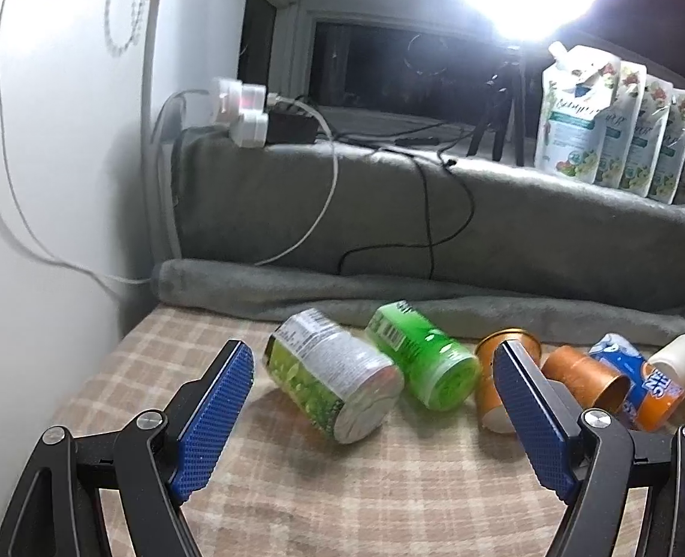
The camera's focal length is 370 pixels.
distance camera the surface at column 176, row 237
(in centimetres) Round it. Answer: 46 centimetres.
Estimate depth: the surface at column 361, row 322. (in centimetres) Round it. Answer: 43 centimetres.
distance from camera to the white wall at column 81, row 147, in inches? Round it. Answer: 12 inches.
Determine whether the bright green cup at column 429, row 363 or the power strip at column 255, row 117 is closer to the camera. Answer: The bright green cup.
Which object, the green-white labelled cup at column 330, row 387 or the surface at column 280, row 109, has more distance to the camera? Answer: The surface at column 280, row 109.
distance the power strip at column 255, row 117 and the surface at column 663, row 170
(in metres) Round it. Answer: 0.66 metres.
